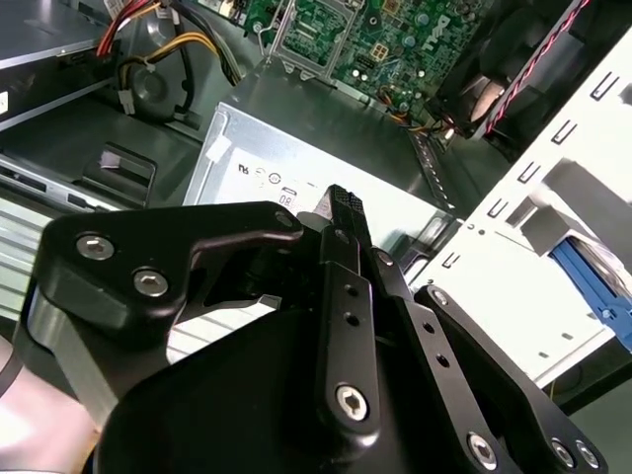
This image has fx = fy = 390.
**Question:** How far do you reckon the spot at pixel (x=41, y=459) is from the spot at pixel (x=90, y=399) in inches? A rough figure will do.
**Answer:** 18

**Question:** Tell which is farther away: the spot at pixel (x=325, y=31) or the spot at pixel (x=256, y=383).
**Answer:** spot at pixel (x=325, y=31)

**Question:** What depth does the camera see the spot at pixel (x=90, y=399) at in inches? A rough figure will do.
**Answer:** 3

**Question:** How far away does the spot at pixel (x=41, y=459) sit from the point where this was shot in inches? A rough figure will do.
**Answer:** 16

